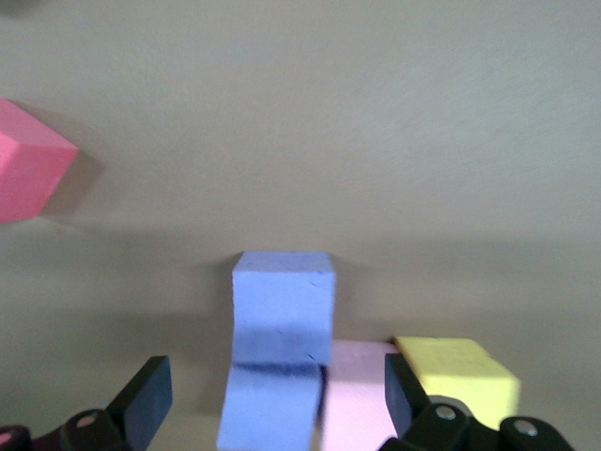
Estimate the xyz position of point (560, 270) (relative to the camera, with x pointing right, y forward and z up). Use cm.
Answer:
(20.4, 28.6, -3.4)

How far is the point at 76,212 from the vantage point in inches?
10.41

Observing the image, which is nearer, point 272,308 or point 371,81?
point 272,308

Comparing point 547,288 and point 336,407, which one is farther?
point 547,288

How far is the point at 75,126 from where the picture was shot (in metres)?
0.255

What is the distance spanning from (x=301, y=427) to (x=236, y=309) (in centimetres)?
8.6

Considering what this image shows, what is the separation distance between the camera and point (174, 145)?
0.260m

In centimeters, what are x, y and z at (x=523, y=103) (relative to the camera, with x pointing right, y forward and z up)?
(16.3, 26.5, 9.1)

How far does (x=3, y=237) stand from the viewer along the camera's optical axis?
0.266 meters

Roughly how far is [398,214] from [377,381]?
0.118 meters

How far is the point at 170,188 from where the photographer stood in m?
0.264

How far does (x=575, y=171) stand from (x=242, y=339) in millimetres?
274

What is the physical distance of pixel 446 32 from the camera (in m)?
0.256

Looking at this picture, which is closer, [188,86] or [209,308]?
[188,86]

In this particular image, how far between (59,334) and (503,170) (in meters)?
0.362

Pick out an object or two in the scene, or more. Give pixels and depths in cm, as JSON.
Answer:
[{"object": "purple block", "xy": [282, 318], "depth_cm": 22.1}]

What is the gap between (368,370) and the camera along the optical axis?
24.4 cm

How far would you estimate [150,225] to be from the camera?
26.8 centimetres
